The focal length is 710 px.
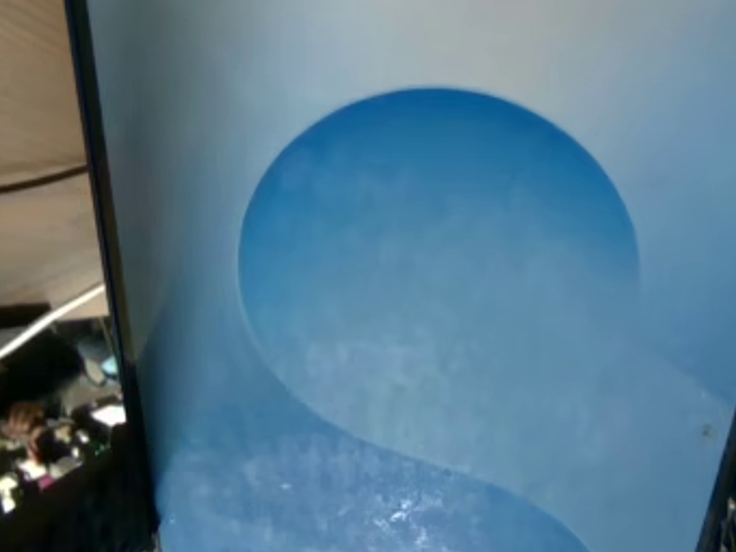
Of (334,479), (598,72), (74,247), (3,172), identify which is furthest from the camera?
(74,247)

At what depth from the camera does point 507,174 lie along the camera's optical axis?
70mm

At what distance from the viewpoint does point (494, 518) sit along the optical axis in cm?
8.8

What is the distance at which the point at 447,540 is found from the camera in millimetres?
91

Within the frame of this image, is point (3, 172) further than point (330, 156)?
Yes

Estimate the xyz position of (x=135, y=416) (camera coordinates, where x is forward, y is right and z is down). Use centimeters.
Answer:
(8.9, -2.8, 1.7)

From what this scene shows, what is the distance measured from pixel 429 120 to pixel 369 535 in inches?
2.12

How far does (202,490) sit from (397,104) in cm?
5.4

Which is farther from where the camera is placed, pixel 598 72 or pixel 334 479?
pixel 334 479

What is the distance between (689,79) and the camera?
63 millimetres

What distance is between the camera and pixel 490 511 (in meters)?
0.088

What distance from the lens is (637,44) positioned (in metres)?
0.063

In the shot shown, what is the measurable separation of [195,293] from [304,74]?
1.07 inches

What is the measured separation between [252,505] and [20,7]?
0.672ft

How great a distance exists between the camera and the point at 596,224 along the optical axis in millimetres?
71

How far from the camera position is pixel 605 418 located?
0.080 metres

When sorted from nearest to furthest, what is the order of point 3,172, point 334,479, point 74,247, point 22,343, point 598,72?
point 598,72 → point 334,479 → point 3,172 → point 74,247 → point 22,343

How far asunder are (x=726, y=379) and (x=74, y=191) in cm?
40.9

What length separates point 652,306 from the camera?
74 millimetres

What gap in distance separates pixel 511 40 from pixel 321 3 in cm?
1.8

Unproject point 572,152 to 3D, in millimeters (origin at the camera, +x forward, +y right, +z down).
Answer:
(68, 20, -12)

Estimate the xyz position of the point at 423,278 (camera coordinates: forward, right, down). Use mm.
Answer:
(76, 6, 0)

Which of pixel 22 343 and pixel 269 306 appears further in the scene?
pixel 22 343
